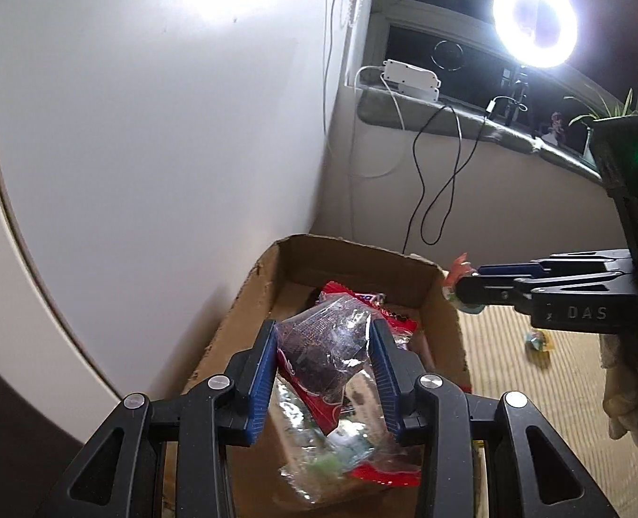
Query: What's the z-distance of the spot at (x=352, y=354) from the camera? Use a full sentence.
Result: The estimated depth of the spot at (x=352, y=354) from the camera is 0.112m.
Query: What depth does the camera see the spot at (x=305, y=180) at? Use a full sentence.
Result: From where the picture was taken, the spot at (x=305, y=180) is about 0.493m away.
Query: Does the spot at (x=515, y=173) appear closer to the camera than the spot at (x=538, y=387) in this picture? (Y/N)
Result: N
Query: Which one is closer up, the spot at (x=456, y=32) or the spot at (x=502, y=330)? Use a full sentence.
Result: Looking at the spot at (x=456, y=32) and the spot at (x=502, y=330), what sits nearer the lens is the spot at (x=502, y=330).
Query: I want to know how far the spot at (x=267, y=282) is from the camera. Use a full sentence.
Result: The spot at (x=267, y=282) sits 0.269m from the camera.
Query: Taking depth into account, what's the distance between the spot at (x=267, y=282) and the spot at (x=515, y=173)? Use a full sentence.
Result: The vector from the spot at (x=267, y=282) to the spot at (x=515, y=173) has a length of 0.602m.
